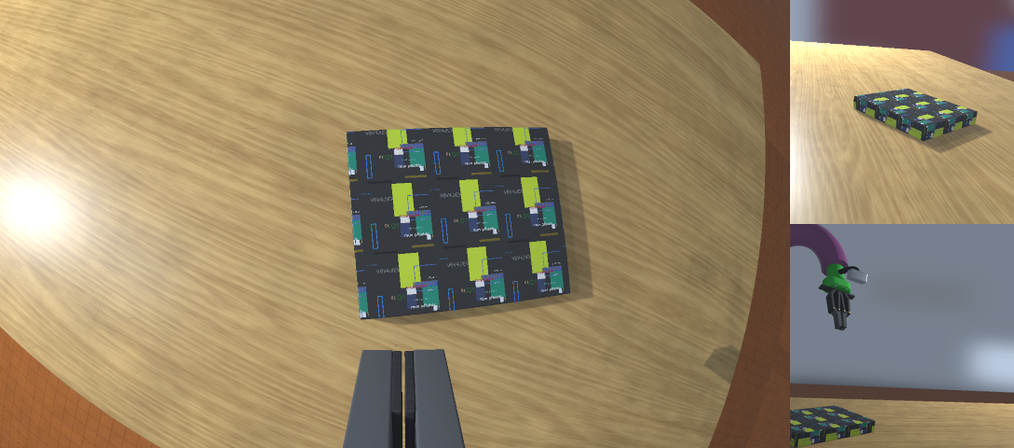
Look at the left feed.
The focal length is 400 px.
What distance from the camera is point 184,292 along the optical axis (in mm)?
314

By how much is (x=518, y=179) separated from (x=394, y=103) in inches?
5.25

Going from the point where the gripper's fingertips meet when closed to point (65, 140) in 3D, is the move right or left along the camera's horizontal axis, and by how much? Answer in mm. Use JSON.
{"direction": "left", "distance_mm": 353}

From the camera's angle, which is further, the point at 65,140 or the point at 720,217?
the point at 720,217

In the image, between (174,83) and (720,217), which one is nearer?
(174,83)

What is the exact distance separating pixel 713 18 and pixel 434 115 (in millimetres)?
2071

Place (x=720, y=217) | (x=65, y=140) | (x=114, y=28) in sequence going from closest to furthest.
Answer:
(x=65, y=140)
(x=114, y=28)
(x=720, y=217)

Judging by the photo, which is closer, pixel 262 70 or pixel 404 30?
pixel 262 70

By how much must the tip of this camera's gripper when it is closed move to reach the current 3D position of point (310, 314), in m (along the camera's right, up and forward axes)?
(-0.073, -0.032, 0.212)

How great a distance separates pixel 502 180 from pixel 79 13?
533 millimetres

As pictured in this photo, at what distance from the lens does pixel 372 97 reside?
0.36 m

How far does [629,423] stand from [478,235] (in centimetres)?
27.9

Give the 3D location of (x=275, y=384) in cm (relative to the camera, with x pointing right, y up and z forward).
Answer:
(-10.3, -13.8, 31.2)

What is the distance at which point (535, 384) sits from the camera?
337 millimetres

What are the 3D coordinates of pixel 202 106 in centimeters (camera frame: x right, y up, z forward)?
(-18.4, 11.2, 33.9)

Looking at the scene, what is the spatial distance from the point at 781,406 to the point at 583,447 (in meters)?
1.95

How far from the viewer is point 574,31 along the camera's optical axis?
0.40 meters

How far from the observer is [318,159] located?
344 millimetres

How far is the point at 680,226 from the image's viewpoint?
15.00 inches

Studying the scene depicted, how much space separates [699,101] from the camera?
1.362 ft

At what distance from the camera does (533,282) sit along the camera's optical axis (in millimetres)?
324

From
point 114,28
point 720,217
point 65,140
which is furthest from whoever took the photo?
point 720,217

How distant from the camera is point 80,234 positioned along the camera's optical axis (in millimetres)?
307

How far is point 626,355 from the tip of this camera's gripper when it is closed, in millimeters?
350

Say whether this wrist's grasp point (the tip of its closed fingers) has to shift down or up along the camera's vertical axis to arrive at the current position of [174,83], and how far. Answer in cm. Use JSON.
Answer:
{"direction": "up", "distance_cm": 18.4}

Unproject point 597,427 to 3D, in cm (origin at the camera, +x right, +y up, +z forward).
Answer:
(20.9, -20.9, 33.7)

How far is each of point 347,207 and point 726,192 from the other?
48.7 centimetres
